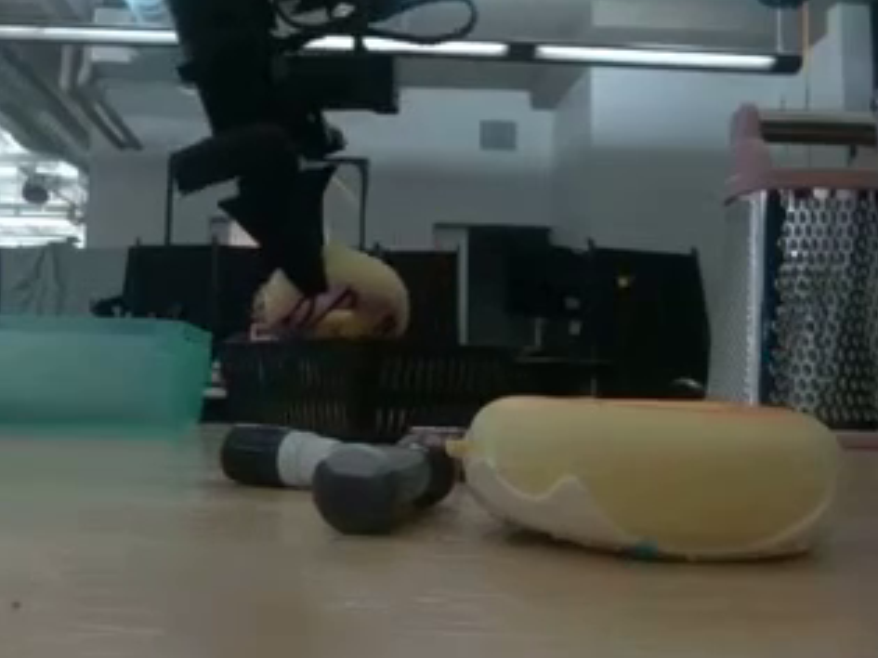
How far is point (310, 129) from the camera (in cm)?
57.1
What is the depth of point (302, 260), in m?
0.518
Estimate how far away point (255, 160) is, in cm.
42.9
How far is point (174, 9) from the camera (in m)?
0.497
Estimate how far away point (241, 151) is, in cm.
42.9
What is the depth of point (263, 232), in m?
0.511
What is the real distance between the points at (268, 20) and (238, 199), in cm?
10.0
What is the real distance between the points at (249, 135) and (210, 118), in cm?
8.7
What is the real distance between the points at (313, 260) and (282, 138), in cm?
10.4
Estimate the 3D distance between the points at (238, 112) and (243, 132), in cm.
6.9
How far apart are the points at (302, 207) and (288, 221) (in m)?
0.014
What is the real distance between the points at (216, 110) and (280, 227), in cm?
7.3
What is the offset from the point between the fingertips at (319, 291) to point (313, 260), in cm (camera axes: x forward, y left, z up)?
-1.4, 0.3, 1.7
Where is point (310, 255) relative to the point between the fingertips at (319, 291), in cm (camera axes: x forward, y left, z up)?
-1.6, 0.4, 2.1
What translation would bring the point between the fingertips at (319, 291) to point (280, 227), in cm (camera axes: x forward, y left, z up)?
-1.9, 2.1, 3.6
